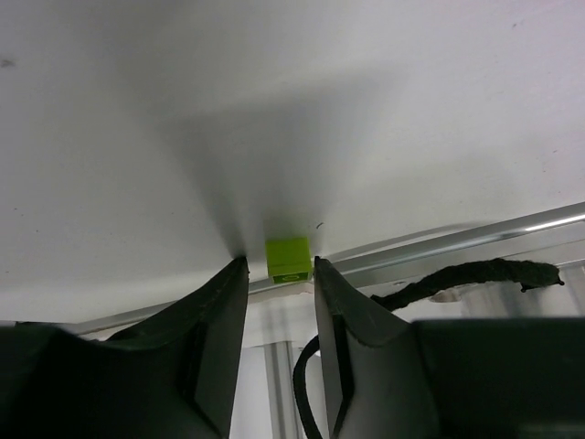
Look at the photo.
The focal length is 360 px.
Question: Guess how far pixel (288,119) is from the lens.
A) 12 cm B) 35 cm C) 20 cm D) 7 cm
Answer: D

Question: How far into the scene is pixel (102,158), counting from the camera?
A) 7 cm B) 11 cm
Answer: A

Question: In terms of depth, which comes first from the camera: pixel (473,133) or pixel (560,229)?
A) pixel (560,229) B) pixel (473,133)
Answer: B

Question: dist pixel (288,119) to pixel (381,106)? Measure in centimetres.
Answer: 2 cm

